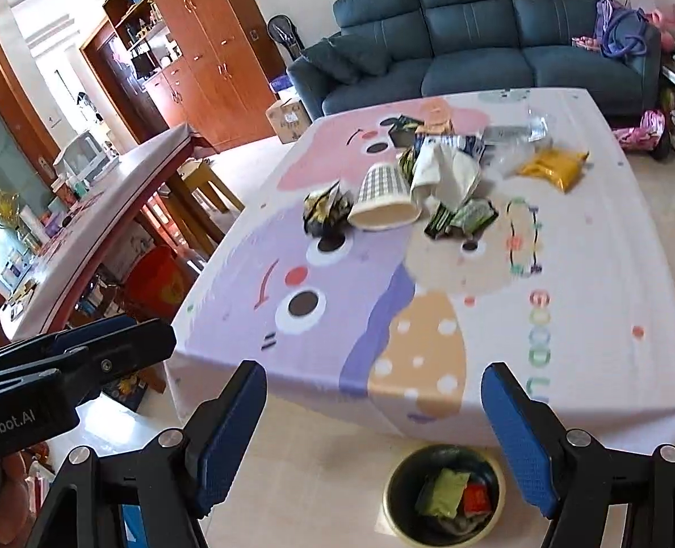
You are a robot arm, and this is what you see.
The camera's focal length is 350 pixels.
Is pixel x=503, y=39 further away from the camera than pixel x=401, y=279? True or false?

true

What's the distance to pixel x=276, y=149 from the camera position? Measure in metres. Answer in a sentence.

The range from the camera to pixel x=276, y=149 is 2.59 m.

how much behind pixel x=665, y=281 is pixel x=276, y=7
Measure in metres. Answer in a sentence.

Depth-wise, pixel x=276, y=7 exceeds pixel x=665, y=281 by 1.93 m.

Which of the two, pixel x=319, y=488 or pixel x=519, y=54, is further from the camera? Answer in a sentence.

Measured from the camera, the farther of pixel x=319, y=488 and pixel x=519, y=54 is pixel x=519, y=54.

